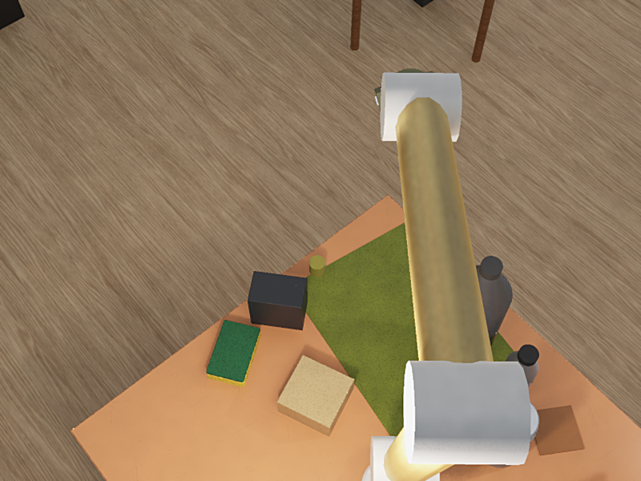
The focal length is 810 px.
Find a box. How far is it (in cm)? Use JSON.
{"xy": [315, 395], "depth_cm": 129.4}
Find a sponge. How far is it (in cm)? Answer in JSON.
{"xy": [233, 353], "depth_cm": 135.0}
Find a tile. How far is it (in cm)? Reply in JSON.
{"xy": [558, 431], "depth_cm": 131.0}
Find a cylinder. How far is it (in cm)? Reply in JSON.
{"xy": [316, 265], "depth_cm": 143.3}
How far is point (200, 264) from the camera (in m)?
2.166
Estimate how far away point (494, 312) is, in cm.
115.3
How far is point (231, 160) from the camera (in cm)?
234.0
